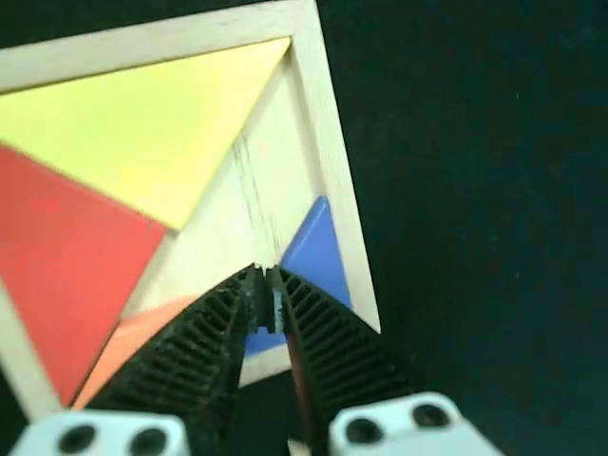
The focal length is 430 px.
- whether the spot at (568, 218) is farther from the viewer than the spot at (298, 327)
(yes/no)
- Yes
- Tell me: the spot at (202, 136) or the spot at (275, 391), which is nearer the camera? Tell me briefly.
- I'd say the spot at (202, 136).
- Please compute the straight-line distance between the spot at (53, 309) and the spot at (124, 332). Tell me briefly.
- roughly 2.3 centimeters
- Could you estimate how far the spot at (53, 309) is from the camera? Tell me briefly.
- 13.7 centimeters or so.
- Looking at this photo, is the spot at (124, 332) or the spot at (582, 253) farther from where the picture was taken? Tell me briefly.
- That would be the spot at (582, 253).
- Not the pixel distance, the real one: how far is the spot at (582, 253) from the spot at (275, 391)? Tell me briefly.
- It comes to 16.0 centimeters.
